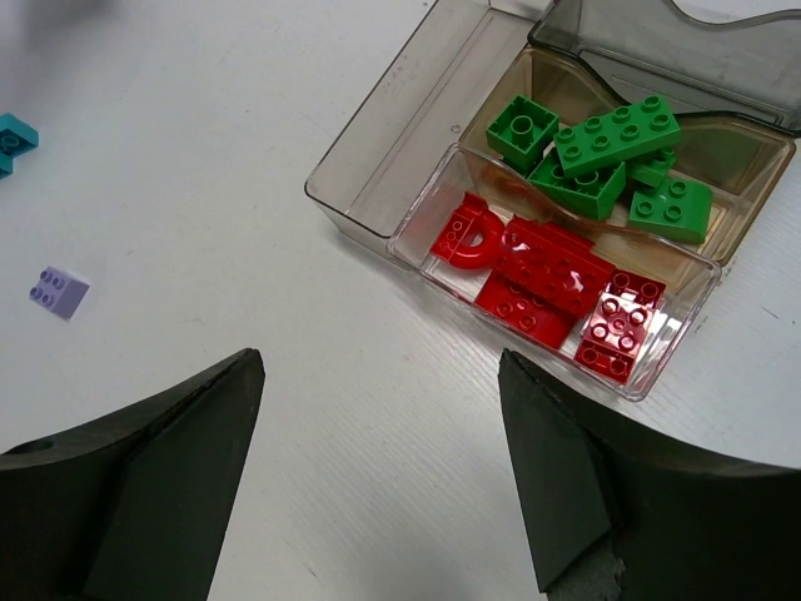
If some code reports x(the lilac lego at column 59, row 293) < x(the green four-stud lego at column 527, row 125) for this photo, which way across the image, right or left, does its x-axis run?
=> Right.
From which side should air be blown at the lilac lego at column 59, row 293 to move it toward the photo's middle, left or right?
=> Left.
